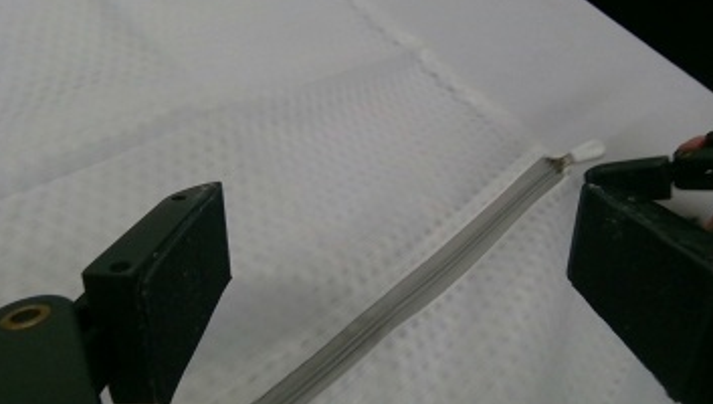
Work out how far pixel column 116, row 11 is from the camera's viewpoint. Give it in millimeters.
221 mm

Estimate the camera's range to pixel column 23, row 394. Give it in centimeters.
5 cm

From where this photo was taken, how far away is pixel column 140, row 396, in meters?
0.07 m

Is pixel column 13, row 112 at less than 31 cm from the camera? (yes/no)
yes

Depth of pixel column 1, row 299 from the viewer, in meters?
0.14 m

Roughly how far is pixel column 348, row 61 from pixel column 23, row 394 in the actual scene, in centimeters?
23 cm

